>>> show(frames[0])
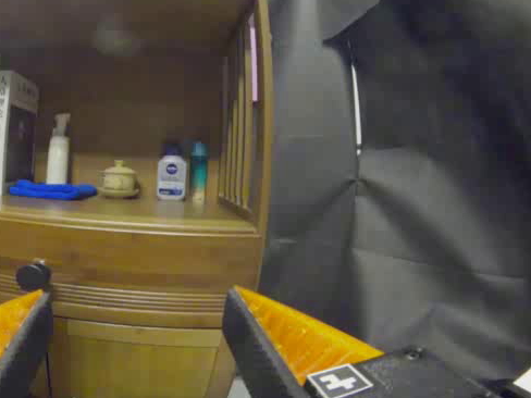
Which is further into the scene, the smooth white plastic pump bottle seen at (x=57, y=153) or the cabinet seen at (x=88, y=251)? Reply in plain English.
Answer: The smooth white plastic pump bottle is further.
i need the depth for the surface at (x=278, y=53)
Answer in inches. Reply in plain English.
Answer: About 41.7 inches from the camera.
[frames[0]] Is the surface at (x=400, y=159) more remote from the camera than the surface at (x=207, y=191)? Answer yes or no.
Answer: yes
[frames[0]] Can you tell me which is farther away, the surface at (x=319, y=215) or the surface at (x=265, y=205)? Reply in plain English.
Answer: Probably the surface at (x=319, y=215).
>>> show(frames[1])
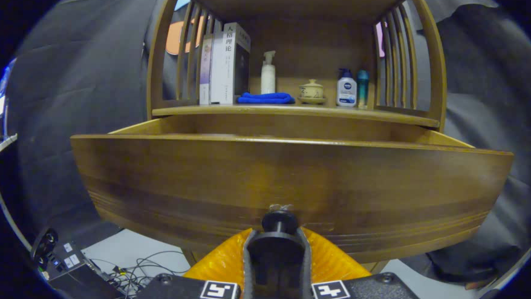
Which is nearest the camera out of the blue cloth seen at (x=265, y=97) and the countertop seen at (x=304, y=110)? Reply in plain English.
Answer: The closer one is the countertop.
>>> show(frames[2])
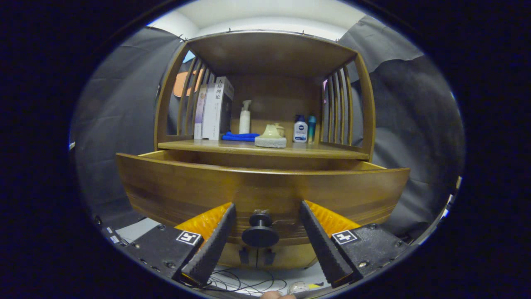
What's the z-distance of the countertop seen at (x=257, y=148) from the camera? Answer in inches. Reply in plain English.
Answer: Roughly 10.7 inches.
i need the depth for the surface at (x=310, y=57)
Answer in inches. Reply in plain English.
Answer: Approximately 14.1 inches.
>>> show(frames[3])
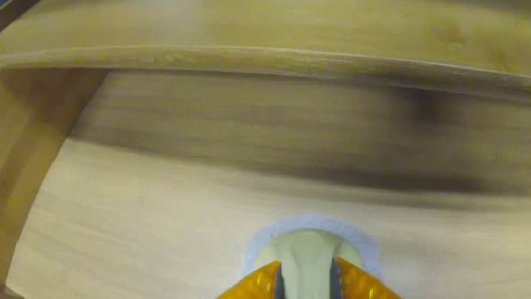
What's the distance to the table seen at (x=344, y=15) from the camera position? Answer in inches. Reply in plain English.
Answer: About 4.6 inches.
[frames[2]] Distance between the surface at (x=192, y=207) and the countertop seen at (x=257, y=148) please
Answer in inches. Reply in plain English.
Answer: Straight line: 7.0 inches.
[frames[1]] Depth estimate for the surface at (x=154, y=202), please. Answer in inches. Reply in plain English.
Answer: I'd estimate 6.2 inches.
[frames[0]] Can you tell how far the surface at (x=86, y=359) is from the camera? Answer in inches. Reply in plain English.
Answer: 15.8 inches from the camera.
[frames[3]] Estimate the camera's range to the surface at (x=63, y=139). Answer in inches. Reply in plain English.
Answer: Close to 10.6 inches.
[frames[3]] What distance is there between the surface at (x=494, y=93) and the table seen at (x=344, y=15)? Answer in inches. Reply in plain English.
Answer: It's about 2.6 inches.
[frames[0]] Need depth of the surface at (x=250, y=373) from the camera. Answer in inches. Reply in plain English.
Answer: 4.5 inches from the camera.
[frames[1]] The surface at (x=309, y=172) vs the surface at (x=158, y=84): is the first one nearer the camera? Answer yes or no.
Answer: yes
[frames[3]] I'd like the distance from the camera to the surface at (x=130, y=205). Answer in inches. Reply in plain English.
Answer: Roughly 8.7 inches from the viewpoint.
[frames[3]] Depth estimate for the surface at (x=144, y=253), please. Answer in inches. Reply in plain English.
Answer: It's about 7.7 inches away.
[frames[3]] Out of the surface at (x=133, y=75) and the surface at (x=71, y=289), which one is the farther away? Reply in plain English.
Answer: The surface at (x=133, y=75) is the more distant one.
